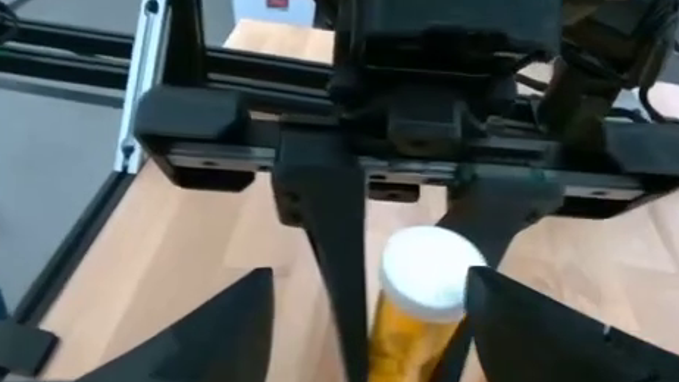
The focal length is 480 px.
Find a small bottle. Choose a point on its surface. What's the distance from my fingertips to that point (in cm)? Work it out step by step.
Where the fingertips would meet: at (370, 285), depth ≈ 10.9 cm
Small bottle: at (428, 259), depth ≈ 12.3 cm
Forward = object depth - fingertip depth = 12.3 - 10.9 = 1.4 cm
Right of the fingertips ≈ 1.6 cm
Down from the fingertips ≈ -0.4 cm
Distance = √(forward² + right² + down²) = √(1.4² + 1.6² + (-0.4)²) = 2.2 cm
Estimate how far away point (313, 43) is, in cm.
53.7
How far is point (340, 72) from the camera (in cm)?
15.9
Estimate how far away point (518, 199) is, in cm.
14.9
